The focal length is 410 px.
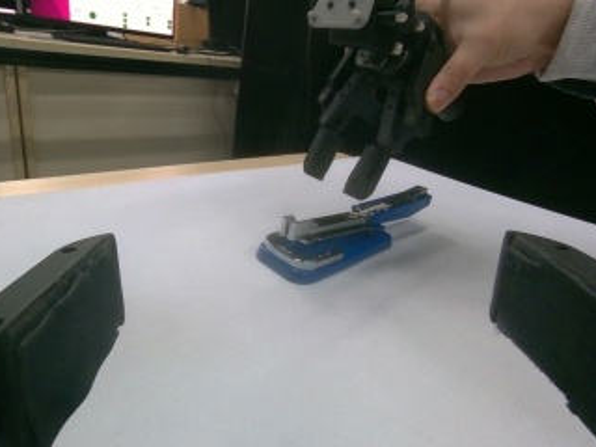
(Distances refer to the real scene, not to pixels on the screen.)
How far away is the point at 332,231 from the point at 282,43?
48.42 inches

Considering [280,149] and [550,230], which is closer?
[550,230]

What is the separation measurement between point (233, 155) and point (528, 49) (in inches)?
58.27

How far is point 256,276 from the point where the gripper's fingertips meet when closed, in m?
0.196

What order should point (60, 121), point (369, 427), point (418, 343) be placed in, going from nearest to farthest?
point (369, 427)
point (418, 343)
point (60, 121)

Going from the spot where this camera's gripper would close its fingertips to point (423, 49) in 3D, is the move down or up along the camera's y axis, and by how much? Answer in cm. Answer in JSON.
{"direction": "up", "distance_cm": 12.7}

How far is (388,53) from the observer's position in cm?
29.5

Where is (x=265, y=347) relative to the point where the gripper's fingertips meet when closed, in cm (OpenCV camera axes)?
(-2.0, 6.5, 12.2)

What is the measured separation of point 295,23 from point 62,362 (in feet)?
4.755

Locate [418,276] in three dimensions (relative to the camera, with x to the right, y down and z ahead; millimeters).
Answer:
(100, 45, 348)

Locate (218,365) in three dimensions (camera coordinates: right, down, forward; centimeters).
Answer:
(-4.3, 7.7, 21.6)

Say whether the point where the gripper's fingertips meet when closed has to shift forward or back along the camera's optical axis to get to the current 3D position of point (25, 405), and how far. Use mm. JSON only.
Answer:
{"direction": "back", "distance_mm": 58}

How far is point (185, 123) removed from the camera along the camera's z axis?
1.617 meters

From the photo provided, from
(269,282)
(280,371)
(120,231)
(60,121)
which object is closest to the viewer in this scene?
(280,371)

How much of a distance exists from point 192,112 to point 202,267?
1446 millimetres

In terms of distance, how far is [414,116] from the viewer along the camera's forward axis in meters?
0.282

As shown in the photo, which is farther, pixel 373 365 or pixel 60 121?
pixel 60 121

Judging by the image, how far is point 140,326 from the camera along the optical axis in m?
0.233

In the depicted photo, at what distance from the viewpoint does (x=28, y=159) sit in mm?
1298

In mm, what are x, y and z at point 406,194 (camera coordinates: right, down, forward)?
(112, -30, 430)

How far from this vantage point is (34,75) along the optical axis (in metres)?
1.213

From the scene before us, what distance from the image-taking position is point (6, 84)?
1.174 meters

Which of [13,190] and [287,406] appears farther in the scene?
[13,190]

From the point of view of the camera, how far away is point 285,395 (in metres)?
0.206

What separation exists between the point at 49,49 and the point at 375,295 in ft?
4.360

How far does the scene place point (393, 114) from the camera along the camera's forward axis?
290mm

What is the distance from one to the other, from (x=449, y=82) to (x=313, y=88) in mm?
1160
